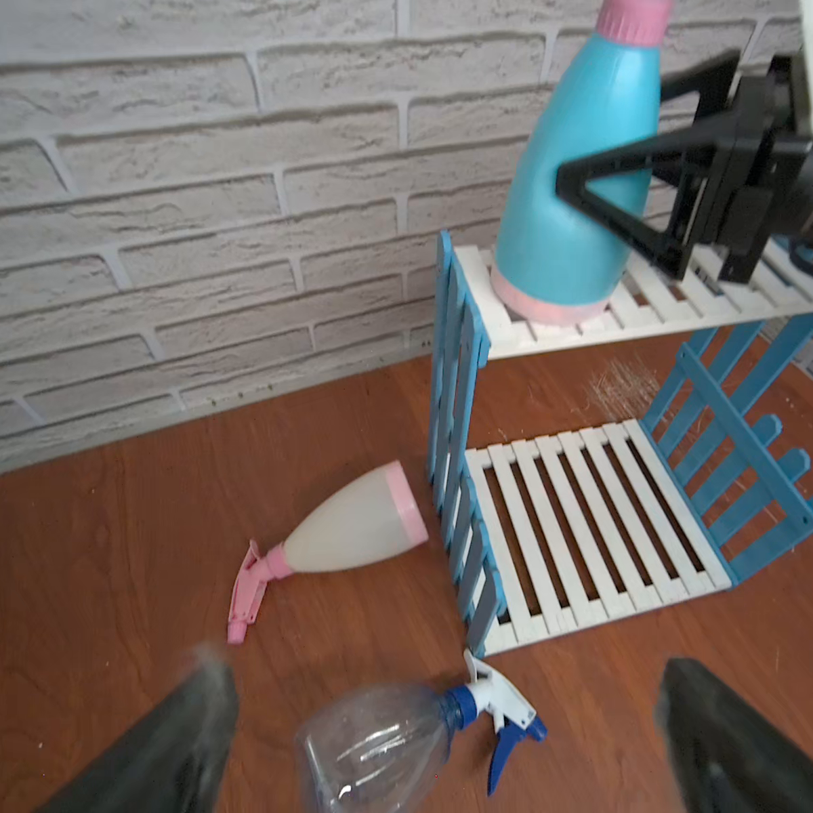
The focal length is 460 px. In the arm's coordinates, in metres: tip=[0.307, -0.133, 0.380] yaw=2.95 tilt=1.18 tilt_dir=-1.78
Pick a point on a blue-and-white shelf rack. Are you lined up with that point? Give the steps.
Blue-and-white shelf rack: pixel (658, 306)
Where the gripper would land, going straight down: (427, 798)
Gap right in the picture ≈ 0.151 m
Gap up in the picture ≈ 0.242 m
Picture right, in the arm's axes = (cos(yaw), sin(yaw)) = (cos(2.95), sin(2.95)) = (-0.982, 0.190)
Picture up, in the arm's axes = (-sin(yaw), cos(yaw)) = (-0.190, -0.982)
Move = gap right × picture right + gap up × picture up = 0.151 × (-0.982, 0.190) + 0.242 × (-0.190, -0.982) = (-0.194, -0.209) m
Target = tip + move = (0.307, -0.133) + (-0.194, -0.209) = (0.113, -0.342) m
Length of the move = √((-0.194)² + (-0.209)²) = 0.285 m
Lined up (within 0.02 m)? 0.285 ≥ 0.02, so no
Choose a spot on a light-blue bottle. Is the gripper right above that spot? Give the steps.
Light-blue bottle: pixel (559, 258)
Where the gripper would land, going straight down: (427, 798)
Gap right in the picture ≈ 0.064 m
Gap up in the picture ≈ 0.214 m
Picture right, in the arm's axes = (cos(yaw), sin(yaw)) = (cos(2.95), sin(2.95)) = (-0.982, 0.190)
Picture up, in the arm's axes = (-sin(yaw), cos(yaw)) = (-0.190, -0.982)
Move = gap right × picture right + gap up × picture up = 0.064 × (-0.982, 0.190) + 0.214 × (-0.190, -0.982) = (-0.104, -0.198) m
Target = tip + move = (0.307, -0.133) + (-0.104, -0.198) = (0.203, -0.331) m
Length of the move = √((-0.104)² + (-0.198)²) = 0.224 m
Lined up (within 0.02 m)? 0.224 ≥ 0.02, so no
